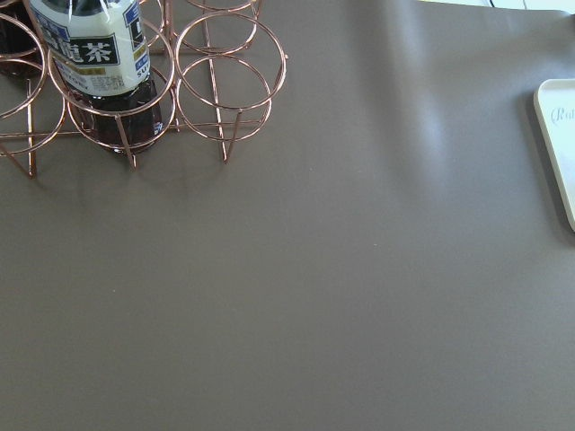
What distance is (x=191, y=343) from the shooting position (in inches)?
14.96

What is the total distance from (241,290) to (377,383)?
0.540 feet

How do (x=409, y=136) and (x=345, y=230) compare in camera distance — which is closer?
(x=345, y=230)

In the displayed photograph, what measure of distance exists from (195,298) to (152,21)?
0.965ft

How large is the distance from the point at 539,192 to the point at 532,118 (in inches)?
4.00

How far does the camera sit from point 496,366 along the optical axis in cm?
45.1

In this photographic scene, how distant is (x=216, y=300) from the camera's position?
394 mm

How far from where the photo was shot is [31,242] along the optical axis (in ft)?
1.201

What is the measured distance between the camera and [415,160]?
48.6 cm

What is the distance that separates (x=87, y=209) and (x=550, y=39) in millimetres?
642

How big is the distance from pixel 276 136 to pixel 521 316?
343 mm

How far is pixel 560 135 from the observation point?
0.551m

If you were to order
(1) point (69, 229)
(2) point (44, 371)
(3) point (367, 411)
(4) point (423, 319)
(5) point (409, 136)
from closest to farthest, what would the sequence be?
(2) point (44, 371) < (1) point (69, 229) < (3) point (367, 411) < (4) point (423, 319) < (5) point (409, 136)

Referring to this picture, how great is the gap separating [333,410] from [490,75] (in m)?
0.455

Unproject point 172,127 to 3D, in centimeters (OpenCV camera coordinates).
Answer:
(-11.6, -9.0, 42.0)

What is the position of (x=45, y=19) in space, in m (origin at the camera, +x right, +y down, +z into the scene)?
(-0.142, -0.117, 0.243)

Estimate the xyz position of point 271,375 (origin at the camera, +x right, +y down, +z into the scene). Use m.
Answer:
(-0.015, 0.148, 0.391)

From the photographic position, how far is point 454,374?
0.436 metres

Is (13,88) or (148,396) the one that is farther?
(13,88)

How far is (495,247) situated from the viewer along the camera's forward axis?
486 millimetres

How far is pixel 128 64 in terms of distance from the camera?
0.287 metres

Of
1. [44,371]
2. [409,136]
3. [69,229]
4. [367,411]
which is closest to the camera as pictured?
[44,371]

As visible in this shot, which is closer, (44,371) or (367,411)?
(44,371)
